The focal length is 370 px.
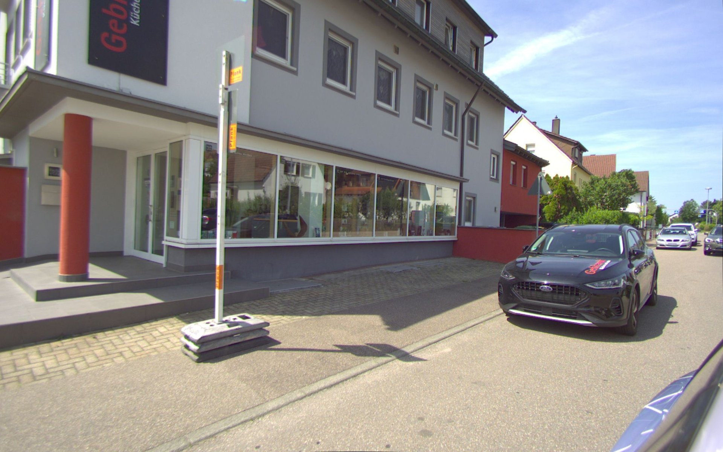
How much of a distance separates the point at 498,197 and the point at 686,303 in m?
10.3

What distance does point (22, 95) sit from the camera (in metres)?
5.22

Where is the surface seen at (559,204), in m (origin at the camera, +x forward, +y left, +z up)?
(26.81, -14.56, 1.18)

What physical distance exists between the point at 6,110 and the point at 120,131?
1.74m

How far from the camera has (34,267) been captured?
679 centimetres

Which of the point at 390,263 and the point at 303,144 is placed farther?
the point at 390,263

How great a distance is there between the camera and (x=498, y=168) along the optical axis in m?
17.2

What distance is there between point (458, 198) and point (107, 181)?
10.7m

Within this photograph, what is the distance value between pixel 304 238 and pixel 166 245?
2.72 m

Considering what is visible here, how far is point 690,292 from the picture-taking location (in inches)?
326

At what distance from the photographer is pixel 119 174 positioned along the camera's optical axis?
826 cm

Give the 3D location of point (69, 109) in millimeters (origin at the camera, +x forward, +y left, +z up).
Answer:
(5188, 3993, 1502)

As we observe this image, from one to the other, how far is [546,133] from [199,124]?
1305 inches

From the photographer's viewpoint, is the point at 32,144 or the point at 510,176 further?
the point at 510,176

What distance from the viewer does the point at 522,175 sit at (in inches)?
768

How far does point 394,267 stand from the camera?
32.5ft

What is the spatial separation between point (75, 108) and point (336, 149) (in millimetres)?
4721

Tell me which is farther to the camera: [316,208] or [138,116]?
[316,208]

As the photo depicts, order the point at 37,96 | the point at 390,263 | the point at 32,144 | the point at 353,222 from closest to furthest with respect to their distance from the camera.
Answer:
the point at 37,96, the point at 32,144, the point at 390,263, the point at 353,222

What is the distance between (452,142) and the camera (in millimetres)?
13585

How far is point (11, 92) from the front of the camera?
5.27 m

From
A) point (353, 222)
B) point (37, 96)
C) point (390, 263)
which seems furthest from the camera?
point (353, 222)

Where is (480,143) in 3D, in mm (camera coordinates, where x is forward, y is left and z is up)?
(15490, -5137, 3121)
